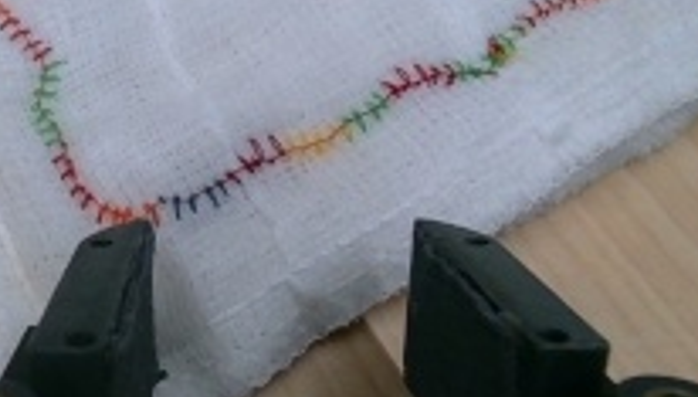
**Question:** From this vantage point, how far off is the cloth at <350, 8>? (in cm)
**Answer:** 12.7

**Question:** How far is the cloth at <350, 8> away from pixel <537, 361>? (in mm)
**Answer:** 76

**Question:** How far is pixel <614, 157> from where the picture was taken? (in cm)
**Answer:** 14.0

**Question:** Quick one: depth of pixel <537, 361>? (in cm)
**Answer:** 7.0

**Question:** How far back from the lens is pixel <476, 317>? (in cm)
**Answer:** 7.9

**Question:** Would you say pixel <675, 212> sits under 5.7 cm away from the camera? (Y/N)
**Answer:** N

